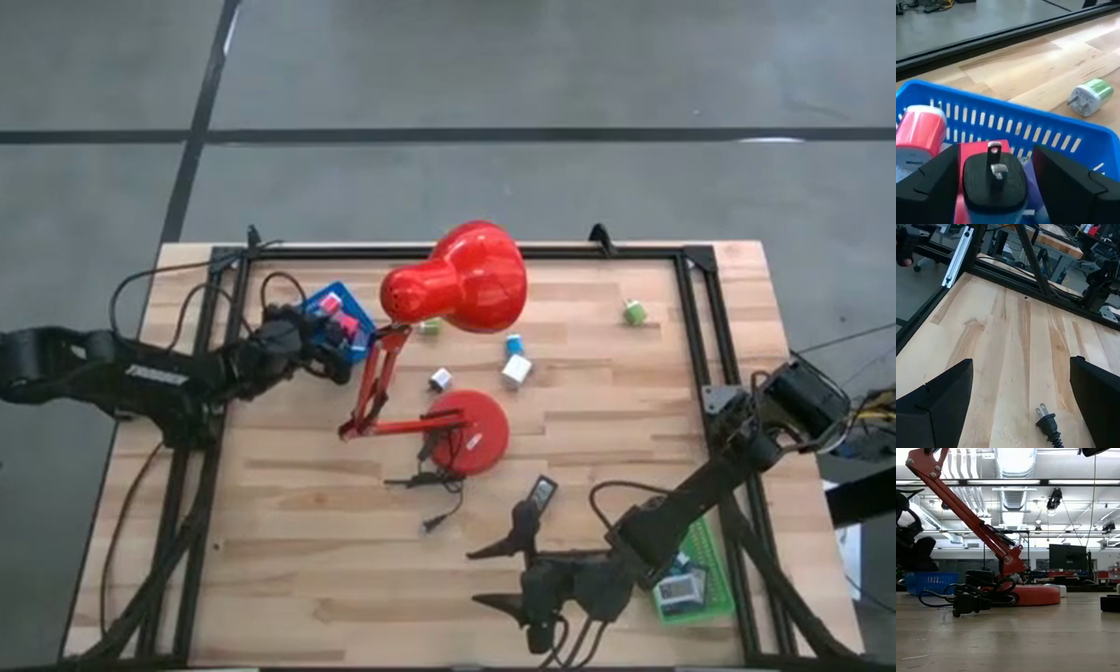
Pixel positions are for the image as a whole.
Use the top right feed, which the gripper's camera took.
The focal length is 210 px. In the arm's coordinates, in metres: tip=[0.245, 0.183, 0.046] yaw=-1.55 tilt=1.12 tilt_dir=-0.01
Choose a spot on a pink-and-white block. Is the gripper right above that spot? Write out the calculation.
Pink-and-white block: pixel (916, 136)
Going straight down, the gripper lands at: (988, 199)
Offset right in the picture ≈ -0.049 m
Offset up in the picture ≈ 0.014 m
Picture right, in the arm's axes = (cos(yaw), sin(yaw)) = (cos(-1.55), sin(-1.55)) = (0.021, -1.000)
Picture up, in the arm's axes = (-sin(yaw), cos(yaw)) = (1.000, 0.021)
Move = offset right × picture right + offset up × picture up = -0.049 × (0.021, -1.000) + 0.014 × (1.000, 0.021) = (0.013, 0.049) m
Goal = tip + move = (0.245, 0.183) + (0.013, 0.049) = (0.258, 0.232) m
Length of the move = √(0.013² + 0.049²) = 0.051 m
Lined up (within 0.02 m)? 0.051 ≥ 0.02, so no
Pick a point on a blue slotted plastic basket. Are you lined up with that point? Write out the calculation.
Blue slotted plastic basket: pixel (1072, 129)
Going straight down, the gripper lands at: (988, 199)
Offset right in the picture ≈ 0.054 m
Offset up in the picture ≈ 0.028 m
Picture right, in the arm's axes = (cos(yaw), sin(yaw)) = (cos(-1.55), sin(-1.55)) = (0.021, -1.000)
Picture up, in the arm's axes = (-sin(yaw), cos(yaw)) = (1.000, 0.021)
Move = offset right × picture right + offset up × picture up = 0.054 × (0.021, -1.000) + 0.028 × (1.000, 0.021) = (0.029, -0.053) m
Goal = tip + move = (0.245, 0.183) + (0.029, -0.053) = (0.274, 0.130) m
Length of the move = √(0.029² + (-0.053)²) = 0.060 m
Lined up (within 0.02 m)? 0.060 ≥ 0.02, so no
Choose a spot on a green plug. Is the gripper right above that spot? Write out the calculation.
Green plug: pixel (1090, 95)
Going straight down, the gripper lands at: (988, 199)
Offset right in the picture ≈ 0.104 m
Offset up in the picture ≈ 0.097 m
Picture right, in the arm's axes = (cos(yaw), sin(yaw)) = (cos(-1.55), sin(-1.55)) = (0.021, -1.000)
Picture up, in the arm's axes = (-sin(yaw), cos(yaw)) = (1.000, 0.021)
Move = offset right × picture right + offset up × picture up = 0.104 × (0.021, -1.000) + 0.097 × (1.000, 0.021) = (0.099, -0.102) m
Goal = tip + move = (0.245, 0.183) + (0.099, -0.102) = (0.344, 0.081) m
Length of the move = √(0.099² + (-0.102)²) = 0.142 m
Lined up (within 0.02 m)? 0.142 ≥ 0.02, so no
